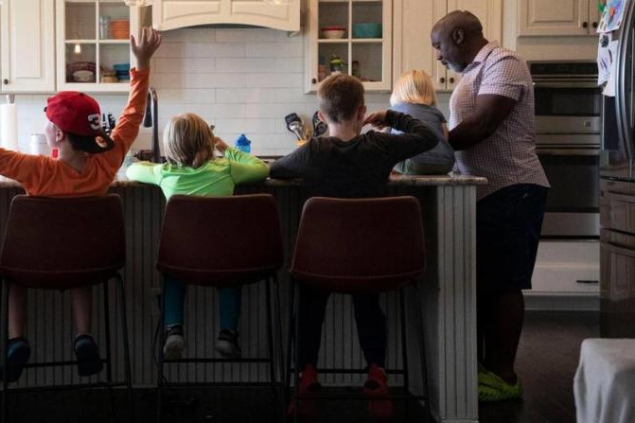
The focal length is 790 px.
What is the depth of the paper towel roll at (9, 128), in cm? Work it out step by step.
Edges: (8, 102), (9, 149)
Real size: about 22.5 cm
Apparent size = sqrt((9 - 8)^2 + (149 - 102)^2) = 47 px
Depth = focal length * real size / apparent size = 790 * 22.5 / 47 = 378.2 cm
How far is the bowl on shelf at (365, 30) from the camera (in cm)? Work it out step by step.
Edges: (352, 30), (382, 30)
Real size: about 18.8 cm
Apparent size = 382 - 352 = 30 px
Depth = focal length * real size / apparent size = 790 * 18.8 / 30 = 495.1 cm
